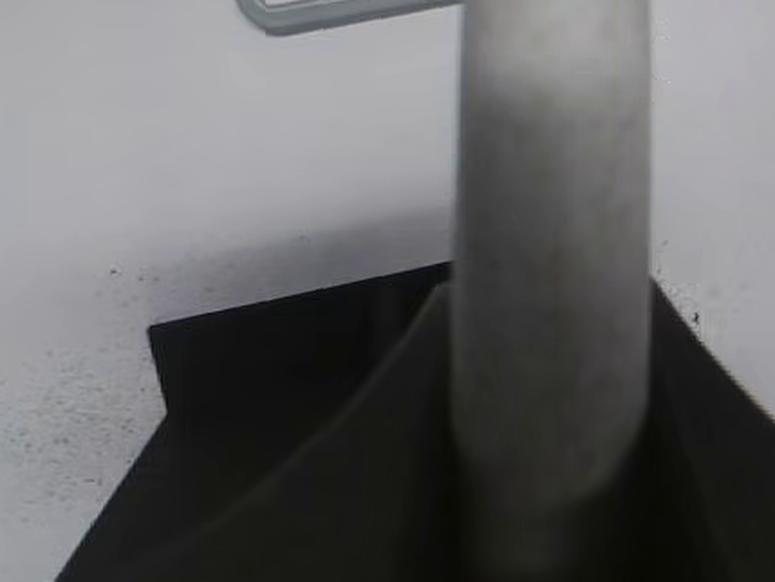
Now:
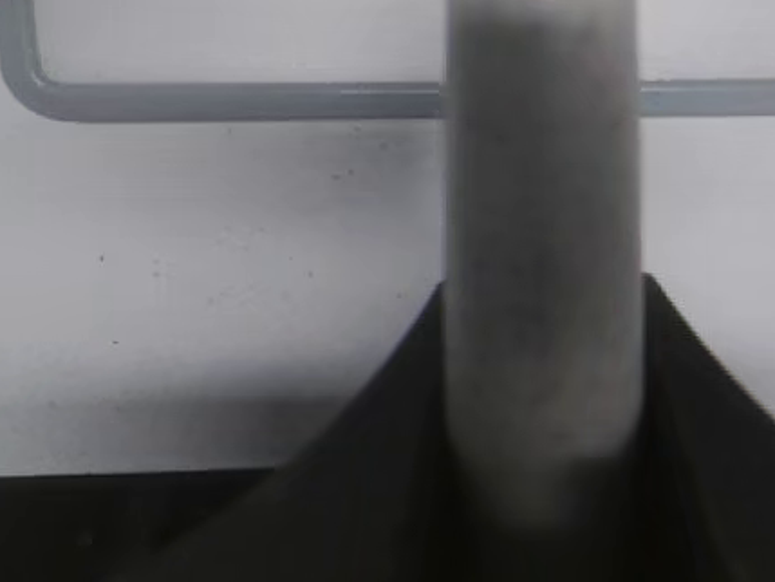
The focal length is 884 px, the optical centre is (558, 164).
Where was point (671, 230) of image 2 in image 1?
[680, 39]
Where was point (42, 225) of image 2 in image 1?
[269, 109]
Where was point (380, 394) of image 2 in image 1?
on the gripper
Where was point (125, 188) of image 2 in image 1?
[319, 74]
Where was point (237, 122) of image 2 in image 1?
[385, 15]
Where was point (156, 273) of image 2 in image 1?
[347, 130]
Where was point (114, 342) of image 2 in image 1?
[326, 185]
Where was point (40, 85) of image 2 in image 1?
[259, 10]
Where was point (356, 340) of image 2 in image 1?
hidden
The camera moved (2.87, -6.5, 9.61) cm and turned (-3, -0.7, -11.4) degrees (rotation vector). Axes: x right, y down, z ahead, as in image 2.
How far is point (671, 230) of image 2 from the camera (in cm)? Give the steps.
In image 1: (680, 39)
Lens distortion: small
With the camera's turn undone = (680, 39) rotated by (3, 0.7, 11.4) degrees = (719, 19)
Shift in y = 19 - 230 = -211 px
Pixels from centre = 19 - 164 = -145 px
Depth = (focal length × move down - pixels from centre × move ahead) / shift = (884 × (-6.5) - (-145) × 9.61) / (-211) = (-5746 - (-1393.45)) / (-211) = -4352.55 / (-211) = 20.6 cm
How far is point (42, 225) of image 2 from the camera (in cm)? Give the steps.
In image 1: (269, 109)
Lens distortion: small
With the camera's turn undone = (269, 109) rotated by (3, 0.7, 11.4) degrees = (300, 8)
Shift in x = 300 - 42 = 258 px
Pixels from centre = 300 - 558 = -258 px
Depth = (focal length × move right - pixels from centre × move ahead) / shift = (884 × 2.87 - (-258) × 9.61) / 258 = (2537.08 - (-2479.38)) / 258 = 5016.46 / 258 = 19.4 cm
